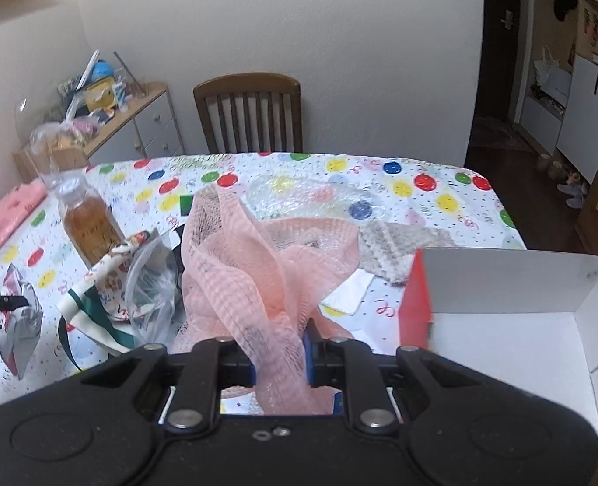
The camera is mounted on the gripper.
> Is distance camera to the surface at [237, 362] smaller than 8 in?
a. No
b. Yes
b. Yes
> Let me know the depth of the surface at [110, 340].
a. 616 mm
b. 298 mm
b. 298 mm
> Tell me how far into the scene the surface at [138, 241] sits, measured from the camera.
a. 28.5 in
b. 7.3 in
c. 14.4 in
c. 14.4 in
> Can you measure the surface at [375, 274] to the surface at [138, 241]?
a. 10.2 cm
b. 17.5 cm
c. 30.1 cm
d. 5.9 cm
c. 30.1 cm
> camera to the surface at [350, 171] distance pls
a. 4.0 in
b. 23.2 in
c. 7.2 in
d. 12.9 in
b. 23.2 in
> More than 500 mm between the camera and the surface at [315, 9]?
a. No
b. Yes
b. Yes
